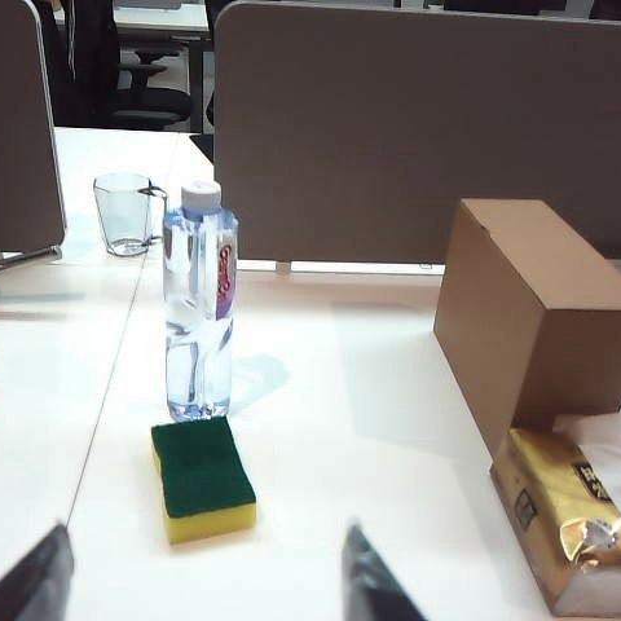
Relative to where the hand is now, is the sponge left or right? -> left
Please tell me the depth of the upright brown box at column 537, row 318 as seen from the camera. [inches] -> 18 inches
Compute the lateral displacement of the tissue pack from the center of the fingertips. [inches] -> right by 9 inches
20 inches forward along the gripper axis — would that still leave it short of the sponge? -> no
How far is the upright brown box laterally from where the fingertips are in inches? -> right by 9 inches
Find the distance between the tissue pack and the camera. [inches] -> 16 inches
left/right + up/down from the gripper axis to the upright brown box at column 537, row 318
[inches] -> right by 9 inches, down by 6 inches
